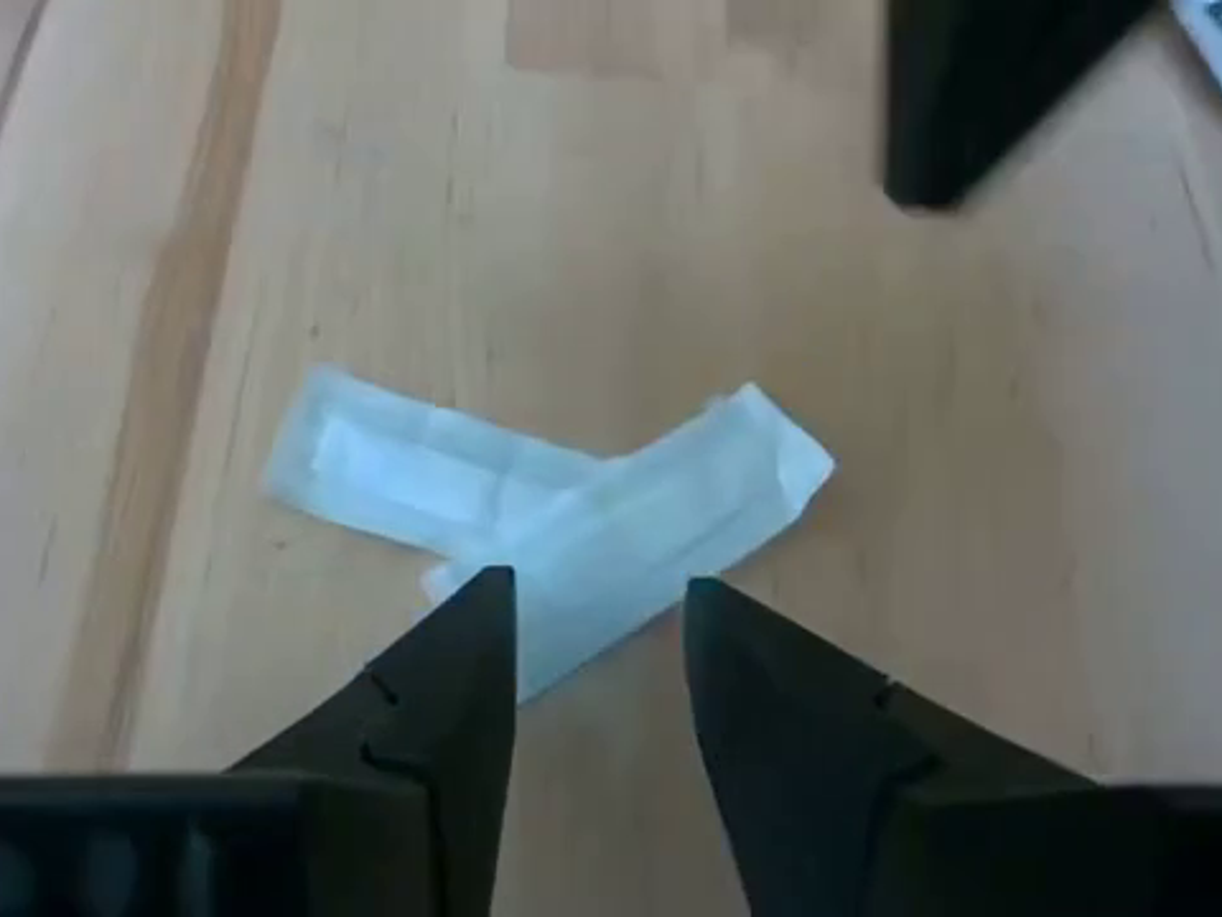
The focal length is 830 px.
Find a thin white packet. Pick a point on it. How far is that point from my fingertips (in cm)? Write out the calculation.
Where the fingertips would meet: at (600, 609), depth ≈ 11.0 cm
Thin white packet: at (673, 513), depth ≈ 12.3 cm
Forward = object depth - fingertip depth = 12.3 - 11.0 = 1.3 cm
Right of the fingertips ≈ 1.2 cm
Down from the fingertips ≈ -1.2 cm
Distance = √(forward² + right² + down²) = √(1.3² + 1.2² + (-1.2)²) = 2.1 cm
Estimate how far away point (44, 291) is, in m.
0.132
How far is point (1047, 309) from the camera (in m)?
0.141
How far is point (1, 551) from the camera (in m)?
0.116
